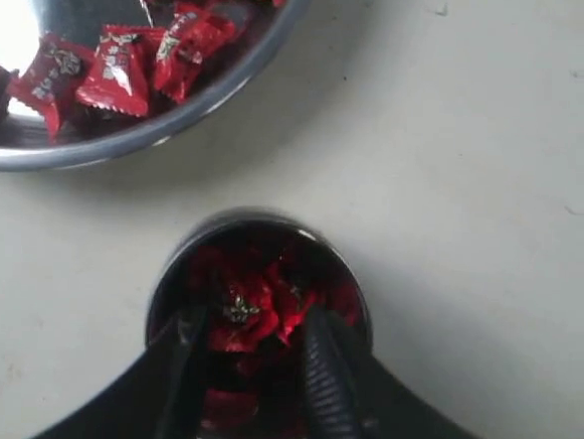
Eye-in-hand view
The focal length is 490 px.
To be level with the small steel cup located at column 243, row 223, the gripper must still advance 0.037 meters.
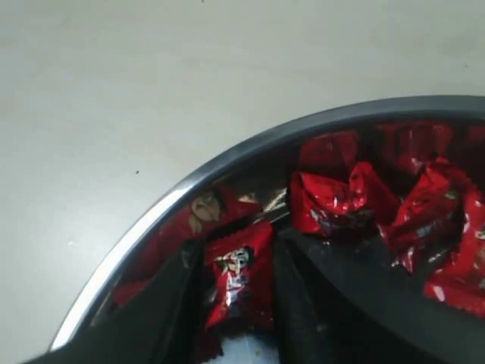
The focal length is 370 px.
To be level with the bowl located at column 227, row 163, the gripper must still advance 0.027 meters.
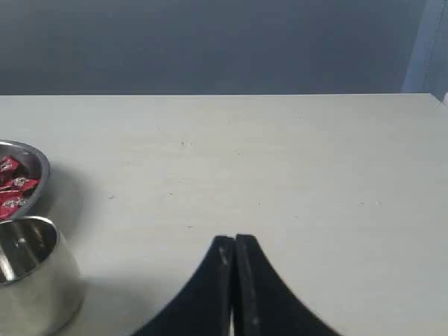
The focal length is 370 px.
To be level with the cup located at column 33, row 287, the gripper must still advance 0.103 meters.
